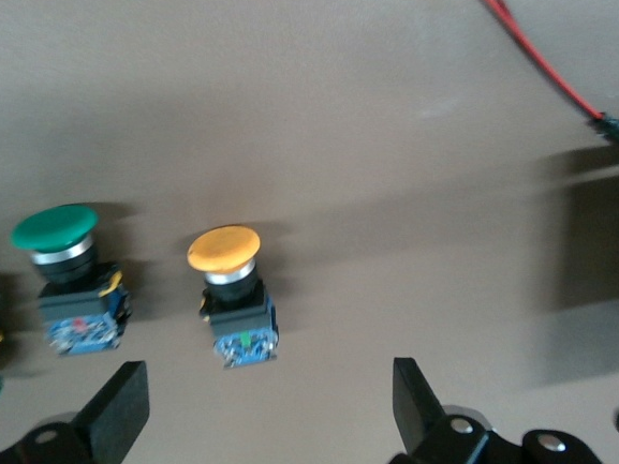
Which way should the green button at (56, 228) slide to reach the nearer side edge of the photo, right or left?
left
Which way should the camera pan to bring the green button at (56, 228) to the centre of the view, right or left?
left
